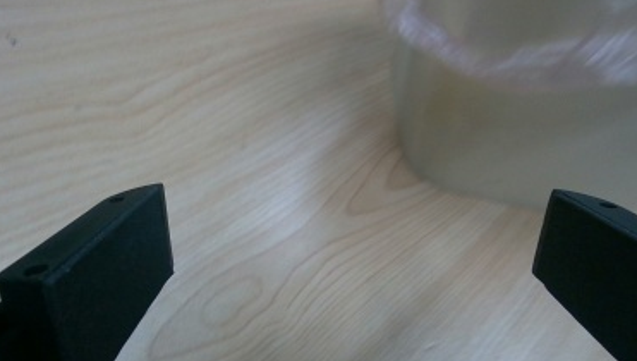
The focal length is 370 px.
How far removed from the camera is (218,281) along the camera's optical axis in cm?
14.2

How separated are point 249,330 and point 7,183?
0.117 meters

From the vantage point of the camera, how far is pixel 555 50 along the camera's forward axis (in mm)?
135

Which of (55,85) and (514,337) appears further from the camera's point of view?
(55,85)

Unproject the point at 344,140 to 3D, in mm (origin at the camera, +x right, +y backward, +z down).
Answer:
(14, -205, -22)

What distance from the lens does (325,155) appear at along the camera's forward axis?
0.195m

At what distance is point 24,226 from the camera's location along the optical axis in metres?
0.141

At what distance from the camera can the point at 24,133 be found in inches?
6.61

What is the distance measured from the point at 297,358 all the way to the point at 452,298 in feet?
0.230

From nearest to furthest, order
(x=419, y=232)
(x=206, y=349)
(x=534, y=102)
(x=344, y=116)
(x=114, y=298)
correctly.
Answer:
(x=114, y=298)
(x=206, y=349)
(x=534, y=102)
(x=419, y=232)
(x=344, y=116)

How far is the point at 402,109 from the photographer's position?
208 mm

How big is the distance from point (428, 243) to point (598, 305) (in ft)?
0.323

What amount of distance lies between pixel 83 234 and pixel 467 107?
0.149 m

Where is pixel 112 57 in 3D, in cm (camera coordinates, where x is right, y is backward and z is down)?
(-11.8, -21.3, -7.0)

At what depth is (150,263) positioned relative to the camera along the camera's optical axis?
0.078 metres

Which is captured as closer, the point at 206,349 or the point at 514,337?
the point at 206,349

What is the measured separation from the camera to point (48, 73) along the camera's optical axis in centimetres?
19.5
